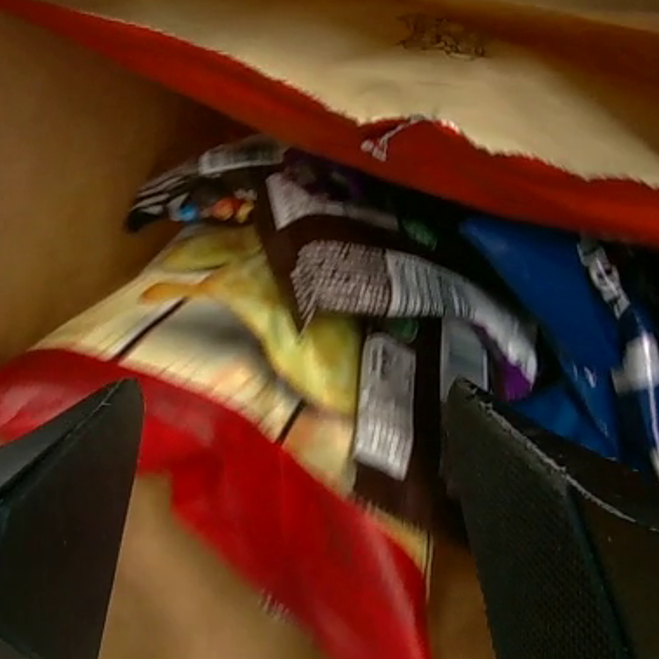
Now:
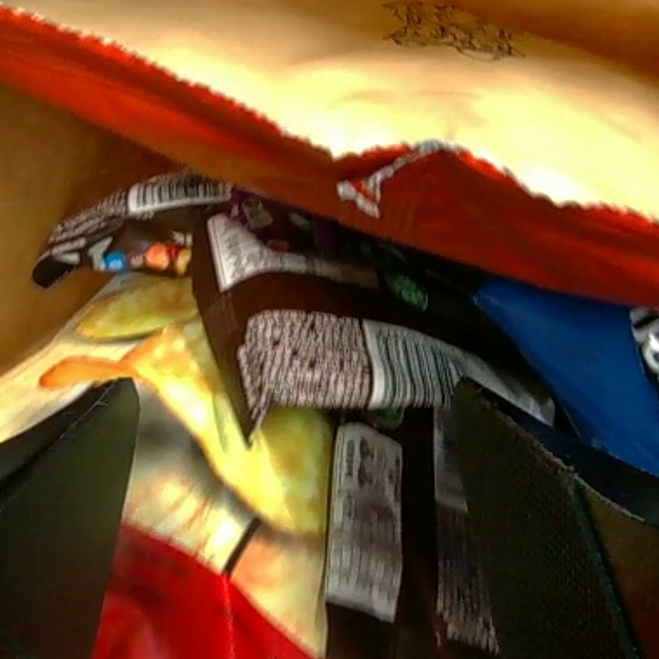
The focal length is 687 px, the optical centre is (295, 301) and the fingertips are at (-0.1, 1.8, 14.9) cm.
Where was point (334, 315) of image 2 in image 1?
[364, 245]
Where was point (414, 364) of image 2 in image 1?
[423, 283]
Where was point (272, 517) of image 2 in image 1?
[314, 400]
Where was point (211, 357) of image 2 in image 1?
[270, 278]
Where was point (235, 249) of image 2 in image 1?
[289, 198]
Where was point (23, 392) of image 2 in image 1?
[128, 305]
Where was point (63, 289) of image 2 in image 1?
[147, 234]
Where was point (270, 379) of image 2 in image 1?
[315, 291]
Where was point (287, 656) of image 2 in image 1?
[325, 501]
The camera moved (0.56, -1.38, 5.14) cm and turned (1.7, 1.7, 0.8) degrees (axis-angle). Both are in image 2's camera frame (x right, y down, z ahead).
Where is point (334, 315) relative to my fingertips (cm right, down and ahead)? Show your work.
In image 1: (364, 245)
Lens distortion: small
Without the rotation = (364, 245) rotated by (-1.7, -1.7, -0.8) degrees = (343, 265)
Disparity in y = 265 - 315 = -50 px
Pixels from centre = 265 - 301 = -36 px
Depth = (focal length * move down - pixels from centre * move ahead) / disparity = (687 * (-1.38) - (-36) * 5.14) / (-50) = (-948.06 - (-185.04)) / (-50) = -763.02 / (-50) = 15.3 cm
Right of the camera = (x - centre x) * depth / focal length = (334 - 295) * 15.3 / 687 = 0.9 cm
Down from the camera = (y - centre y) * depth / focal length = (315 - 301) * 15.3 / 687 = 0.3 cm
Offset = (right, down, depth) - fingertips = (0.9, 0.3, 15.3) - (-0.1, 1.8, 14.9) = (1.0, -1.5, 0.4) cm
Would the fingertips close on that exact spot? maybe
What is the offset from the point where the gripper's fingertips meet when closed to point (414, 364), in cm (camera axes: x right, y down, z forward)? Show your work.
In image 1: (423, 283)
Lens distortion: small
Without the rotation = (423, 283) rotated by (-1.7, -1.7, -0.8) degrees = (402, 302)
Disparity in y = 302 - 364 = -62 px
Pixels from centre = 302 - 301 = 1 px
Depth = (focal length * move down - pixels from centre * move ahead) / disparity = (687 * (-1.38) - 1 * 5.14) / (-62) = (-948.06 - 5.14) / (-62) = -953.2 / (-62) = 15.4 cm
Right of the camera = (x - centre x) * depth / focal length = (414 - 295) * 15.4 / 687 = 2.7 cm
Down from the camera = (y - centre y) * depth / focal length = (364 - 301) * 15.4 / 687 = 1.4 cm
Offset = (right, down, depth) - fingertips = (2.7, 1.4, 15.4) - (-0.1, 1.8, 14.9) = (2.8, -0.4, 0.5) cm
Would the fingertips close on that exact spot? maybe
